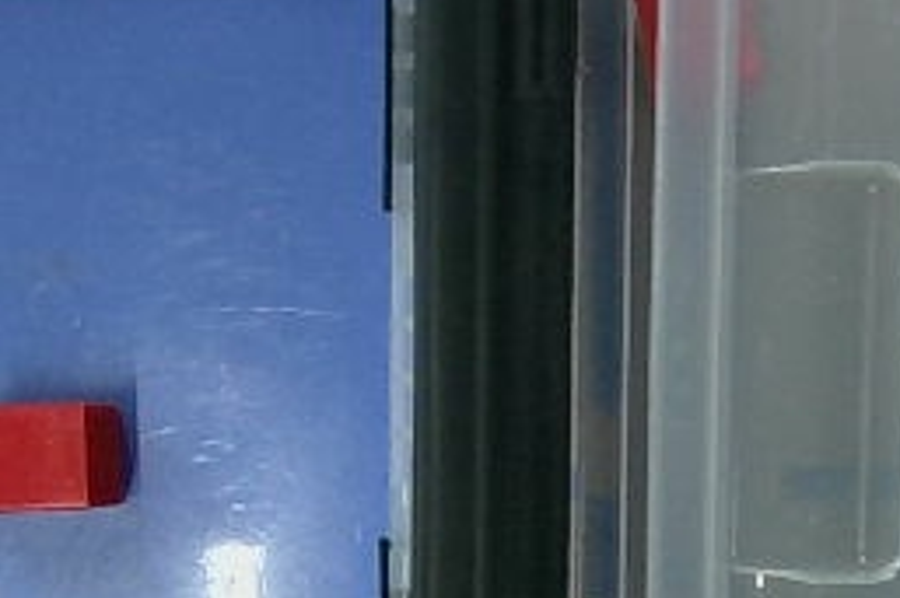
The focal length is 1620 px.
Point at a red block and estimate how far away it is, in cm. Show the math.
Location: (57, 456)
Edge pixels: (12, 408), (18, 509)
Size in the image = √((18 − 12)² + (509 − 408)²) = 101 px
Actual size ≈ 2.9 cm
Depth = focal length × actual size / size in the image = 1620 × 2.9 / 101 = 46.5 cm
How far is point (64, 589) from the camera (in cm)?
50.1
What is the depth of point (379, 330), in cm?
49.6
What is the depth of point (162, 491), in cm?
49.9
